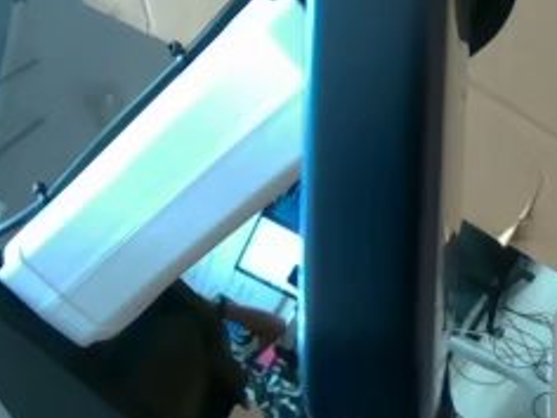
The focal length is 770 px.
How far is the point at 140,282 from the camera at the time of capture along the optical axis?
0.331m

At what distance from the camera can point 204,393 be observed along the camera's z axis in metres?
0.376

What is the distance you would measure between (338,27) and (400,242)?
0.043 ft

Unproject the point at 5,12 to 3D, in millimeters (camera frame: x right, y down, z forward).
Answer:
(-1305, -950, 4246)

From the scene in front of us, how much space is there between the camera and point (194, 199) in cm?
30.4

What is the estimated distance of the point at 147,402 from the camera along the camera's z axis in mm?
352

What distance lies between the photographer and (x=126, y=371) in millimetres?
355

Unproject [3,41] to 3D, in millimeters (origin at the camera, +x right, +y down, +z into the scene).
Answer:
(-1337, -822, 4298)

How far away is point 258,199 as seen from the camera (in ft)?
0.977

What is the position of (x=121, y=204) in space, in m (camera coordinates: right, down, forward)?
(-0.059, -0.001, 0.318)

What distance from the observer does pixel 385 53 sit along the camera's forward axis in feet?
0.148

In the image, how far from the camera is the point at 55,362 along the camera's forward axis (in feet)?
1.123

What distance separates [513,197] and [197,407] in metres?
0.597

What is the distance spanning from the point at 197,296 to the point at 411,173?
0.357 metres

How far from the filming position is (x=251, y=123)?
0.926 feet
